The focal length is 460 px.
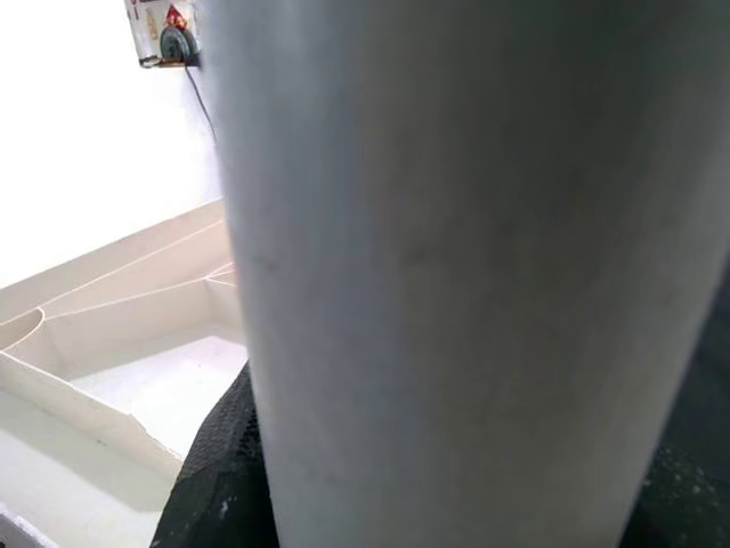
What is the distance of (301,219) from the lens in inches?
1.92

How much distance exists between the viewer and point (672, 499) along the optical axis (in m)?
0.06

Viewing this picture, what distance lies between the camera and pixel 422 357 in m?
0.05

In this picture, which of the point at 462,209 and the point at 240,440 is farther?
the point at 240,440

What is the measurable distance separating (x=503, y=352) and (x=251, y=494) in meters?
0.04

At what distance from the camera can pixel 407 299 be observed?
0.05 m

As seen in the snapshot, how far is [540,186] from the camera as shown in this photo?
0.04 metres

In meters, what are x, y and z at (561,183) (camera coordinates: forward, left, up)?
(0.043, -0.018, 0.008)

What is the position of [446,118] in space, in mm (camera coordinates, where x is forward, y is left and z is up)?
(41, -7, 13)

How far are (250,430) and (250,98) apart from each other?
0.04 m

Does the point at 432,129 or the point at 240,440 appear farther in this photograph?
the point at 240,440

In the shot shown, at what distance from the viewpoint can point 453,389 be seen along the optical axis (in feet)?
0.17

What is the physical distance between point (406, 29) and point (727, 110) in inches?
1.24

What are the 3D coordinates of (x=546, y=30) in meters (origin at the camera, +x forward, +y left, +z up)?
(0.038, -0.015, 0.020)

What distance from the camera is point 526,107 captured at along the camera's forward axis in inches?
1.59

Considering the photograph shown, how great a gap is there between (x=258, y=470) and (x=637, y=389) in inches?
1.95

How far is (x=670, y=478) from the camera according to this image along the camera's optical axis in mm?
63

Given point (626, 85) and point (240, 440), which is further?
point (240, 440)

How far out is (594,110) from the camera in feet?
0.13

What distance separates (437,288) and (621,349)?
23 mm
